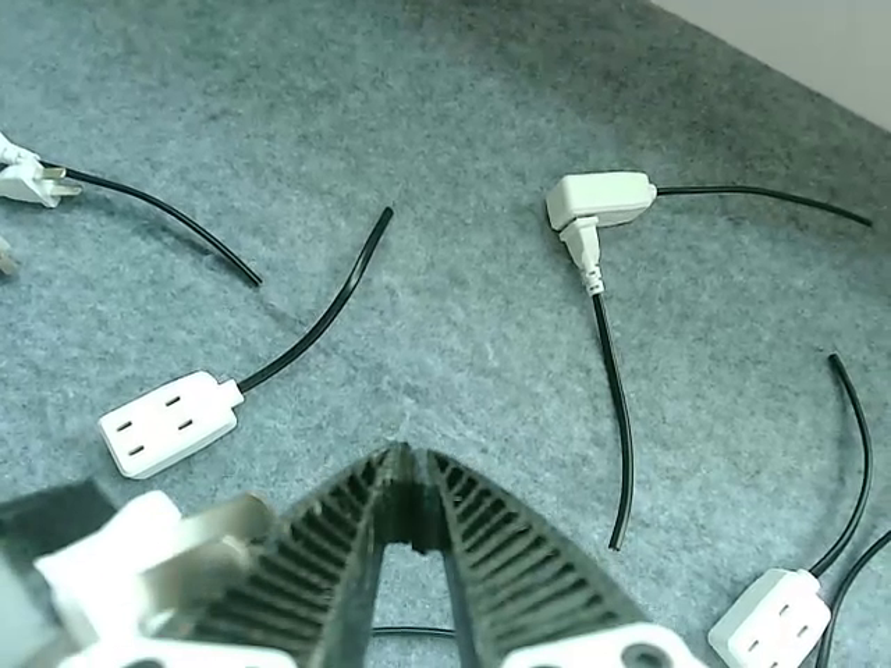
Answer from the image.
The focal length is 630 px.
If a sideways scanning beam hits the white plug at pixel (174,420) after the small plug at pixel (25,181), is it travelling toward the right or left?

right

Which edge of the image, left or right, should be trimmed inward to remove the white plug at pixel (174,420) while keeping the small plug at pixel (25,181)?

right

